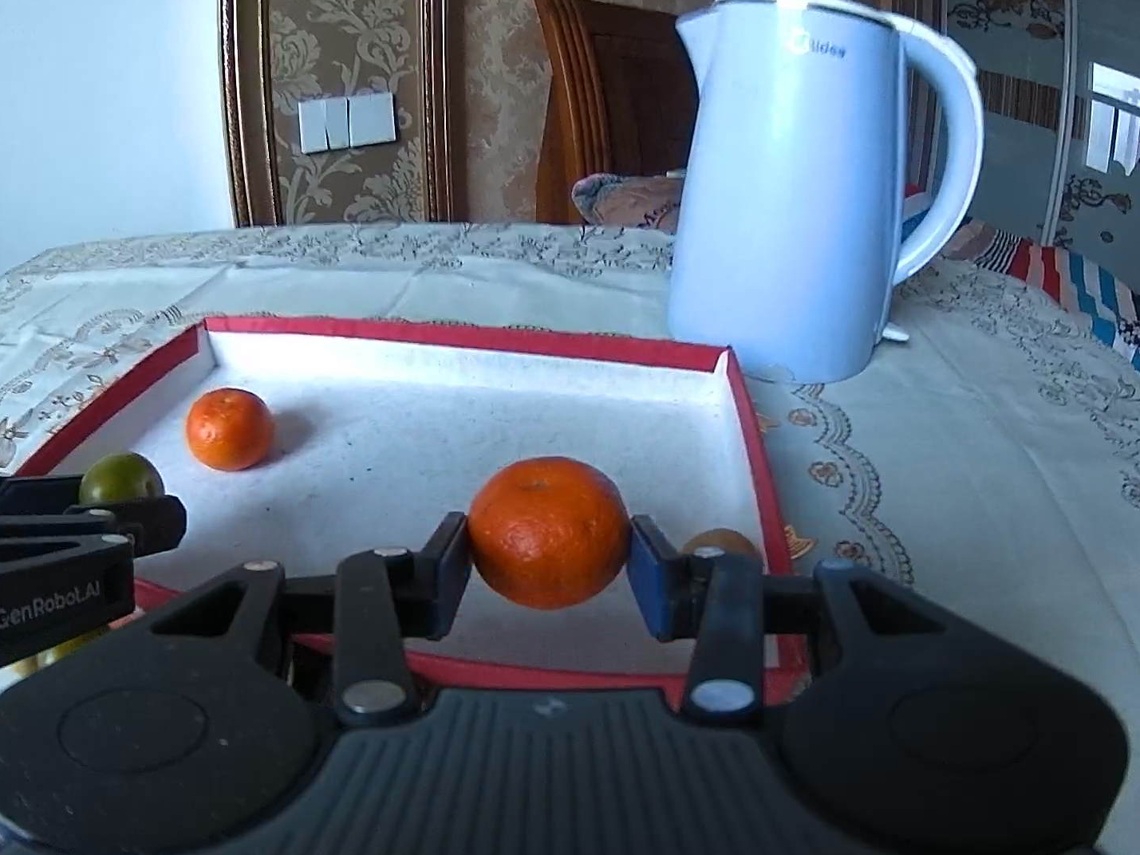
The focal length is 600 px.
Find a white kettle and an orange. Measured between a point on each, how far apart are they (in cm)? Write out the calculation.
White kettle: pixel (790, 257), depth ≈ 31.9 cm
Orange: pixel (550, 519), depth ≈ 12.5 cm
Offset across the image ≈ 17.3 cm
Depth offset = 31.9 − 12.5 = 19.4 cm
Distance = √(offset across the image² + depth offset²) = √(17.3² + 19.4²) = 26.0 cm
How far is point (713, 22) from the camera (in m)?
0.298
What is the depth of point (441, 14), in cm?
92.8
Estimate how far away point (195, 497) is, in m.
0.237
